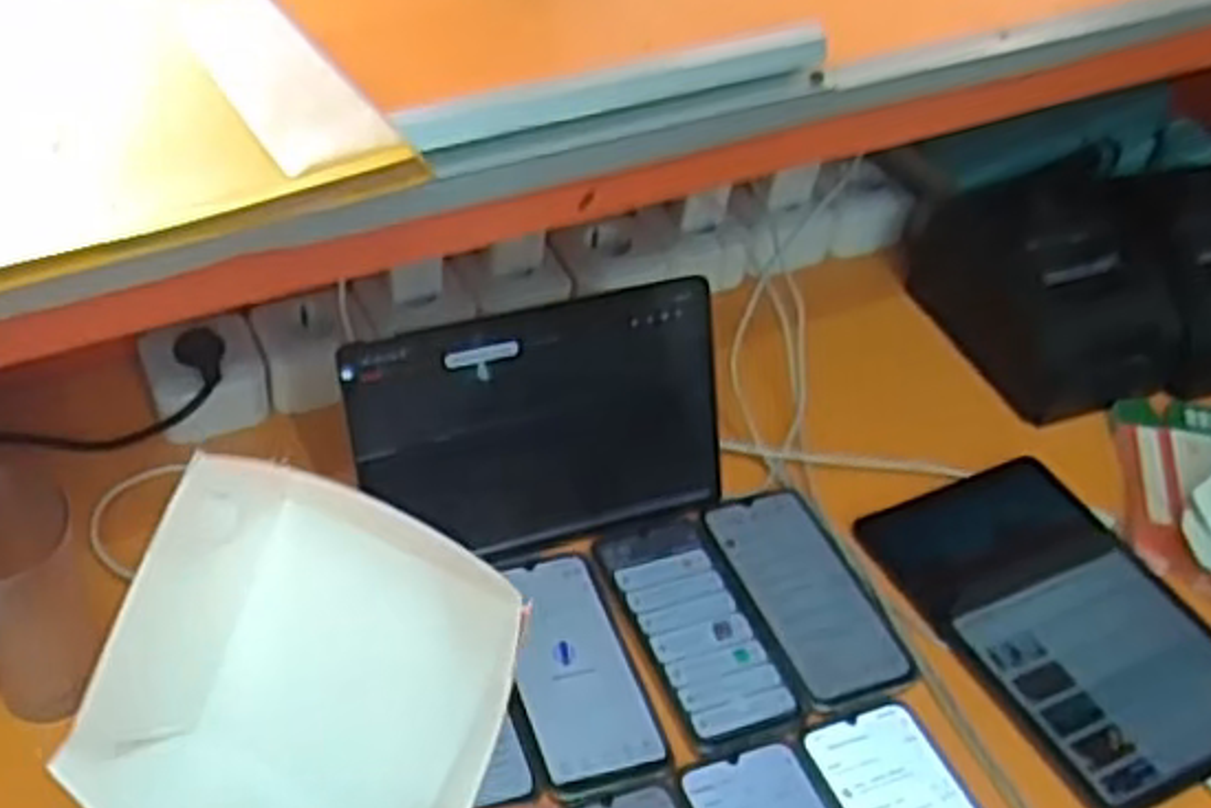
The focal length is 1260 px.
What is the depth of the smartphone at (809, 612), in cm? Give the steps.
Edge pixels: (751, 496), (871, 695)
True size across the line of sight ≈ 15.4 cm
Apparent size = √((871 - 751)² + (695 - 496)²) = 232 px
Depth = focal length × true size / apparent size = 1260 × 15.4 / 232 = 83.6 cm
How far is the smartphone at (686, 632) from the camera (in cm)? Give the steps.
Edge pixels: (643, 528), (754, 734)
True size across the line of sight ≈ 15.0 cm
Apparent size = √((754 - 643)² + (734 - 528)²) = 234 px
Depth = focal length × true size / apparent size = 1260 × 15.0 / 234 = 80.8 cm
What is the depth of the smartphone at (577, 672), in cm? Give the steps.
Edge pixels: (532, 565), (614, 780)
True size across the line of sight ≈ 14.3 cm
Apparent size = √((614 - 532)² + (780 - 565)²) = 230 px
Depth = focal length × true size / apparent size = 1260 × 14.3 / 230 = 78.3 cm
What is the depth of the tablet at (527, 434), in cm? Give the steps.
Edge pixels: (352, 464), (716, 390)
True size across the line of sight ≈ 24.1 cm
Apparent size = √((716 - 352)² + (464 - 390)²) = 371 px
Depth = focal length × true size / apparent size = 1260 × 24.1 / 371 = 81.8 cm
